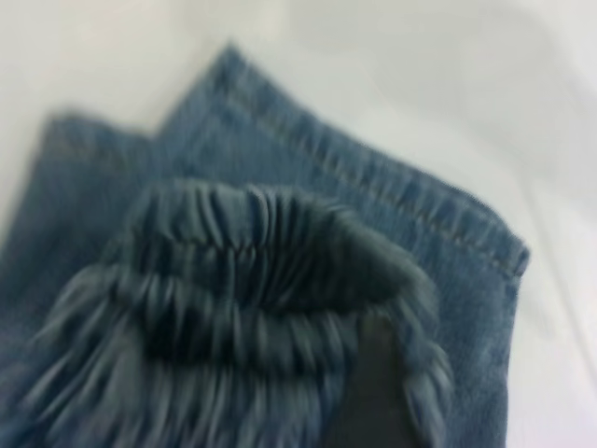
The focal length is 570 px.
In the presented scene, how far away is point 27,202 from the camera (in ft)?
0.673

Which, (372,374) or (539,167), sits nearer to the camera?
(372,374)

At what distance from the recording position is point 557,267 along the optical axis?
0.924 feet

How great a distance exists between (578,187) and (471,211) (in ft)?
0.215

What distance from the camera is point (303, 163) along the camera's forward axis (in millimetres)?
245

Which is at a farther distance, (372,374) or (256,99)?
(256,99)

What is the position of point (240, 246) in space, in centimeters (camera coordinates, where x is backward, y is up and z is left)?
(-21.7, -0.6, 2.5)

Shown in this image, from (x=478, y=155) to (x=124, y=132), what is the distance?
0.517 ft

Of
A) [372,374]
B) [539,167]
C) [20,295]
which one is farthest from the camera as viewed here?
[539,167]

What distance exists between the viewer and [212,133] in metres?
0.234

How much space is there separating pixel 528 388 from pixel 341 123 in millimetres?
149

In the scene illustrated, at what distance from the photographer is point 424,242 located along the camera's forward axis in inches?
10.09

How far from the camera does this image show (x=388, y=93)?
254mm

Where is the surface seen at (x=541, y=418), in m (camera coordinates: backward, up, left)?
(-0.266, -0.087, -0.109)

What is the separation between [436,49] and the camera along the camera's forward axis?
0.879 ft

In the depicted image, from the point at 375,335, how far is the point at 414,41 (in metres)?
0.189

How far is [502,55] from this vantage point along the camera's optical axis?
0.282 metres

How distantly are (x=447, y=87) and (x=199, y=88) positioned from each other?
4.50 inches

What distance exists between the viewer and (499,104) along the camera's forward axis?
0.908 feet

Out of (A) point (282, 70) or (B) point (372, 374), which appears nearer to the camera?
(B) point (372, 374)

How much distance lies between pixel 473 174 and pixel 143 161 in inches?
5.80

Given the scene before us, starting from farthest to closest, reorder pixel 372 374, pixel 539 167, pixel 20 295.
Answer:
pixel 539 167
pixel 20 295
pixel 372 374

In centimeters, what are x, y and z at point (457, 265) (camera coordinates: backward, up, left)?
(-26.0, -1.6, -6.9)
